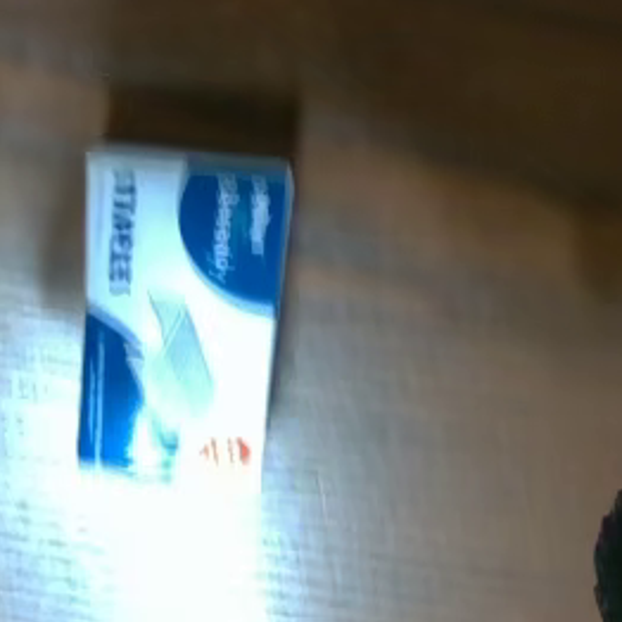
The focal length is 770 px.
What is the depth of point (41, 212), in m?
0.131
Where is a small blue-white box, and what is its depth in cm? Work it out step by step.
Position in the image: (188, 212)
Edges: (171, 481), (191, 154)
Apparent span = sqrt((191 - 171)^2 + (481 - 154)^2) = 328 px
Actual span: about 5.3 cm
Distance = focal length * actual span / apparent span = 770 * 5.3 / 328 = 12.4 cm
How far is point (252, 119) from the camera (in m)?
0.124
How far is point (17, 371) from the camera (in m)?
0.140
